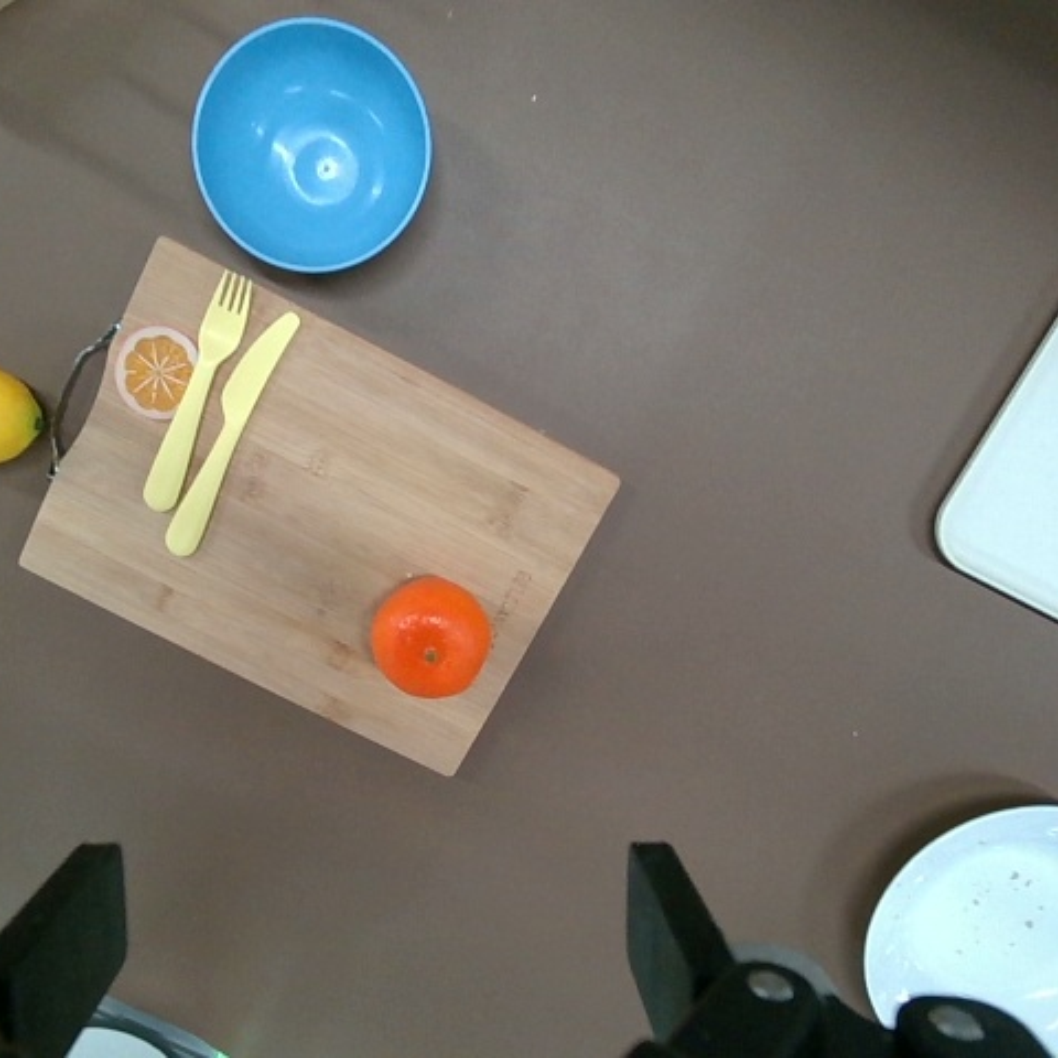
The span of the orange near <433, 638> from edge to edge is 72 mm.
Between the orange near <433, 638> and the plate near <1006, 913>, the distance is 485 mm.
